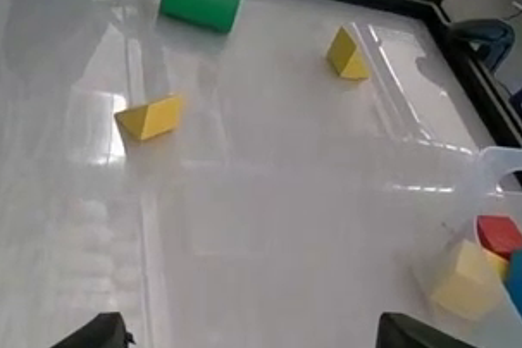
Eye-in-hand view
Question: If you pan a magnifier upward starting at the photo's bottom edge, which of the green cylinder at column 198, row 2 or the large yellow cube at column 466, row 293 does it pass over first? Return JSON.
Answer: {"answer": "the large yellow cube"}

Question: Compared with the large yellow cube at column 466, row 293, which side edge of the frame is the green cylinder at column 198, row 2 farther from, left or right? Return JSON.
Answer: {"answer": "right"}

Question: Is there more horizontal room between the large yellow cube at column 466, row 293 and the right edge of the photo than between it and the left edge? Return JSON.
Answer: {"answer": "no"}

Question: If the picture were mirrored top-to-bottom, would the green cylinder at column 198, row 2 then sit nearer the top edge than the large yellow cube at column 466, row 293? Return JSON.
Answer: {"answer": "no"}

